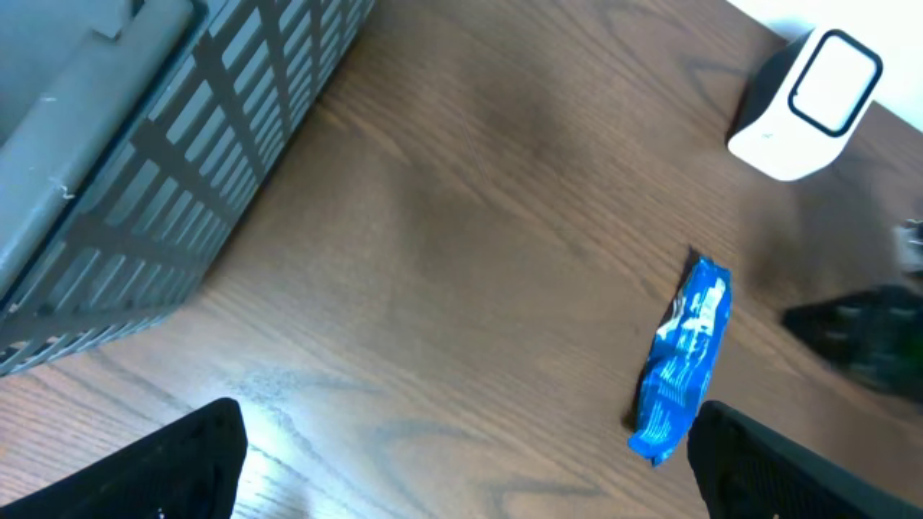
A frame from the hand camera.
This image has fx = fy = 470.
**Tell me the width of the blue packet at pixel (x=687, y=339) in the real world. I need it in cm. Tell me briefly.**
The span of the blue packet at pixel (x=687, y=339) from edge to edge is 5.9 cm.

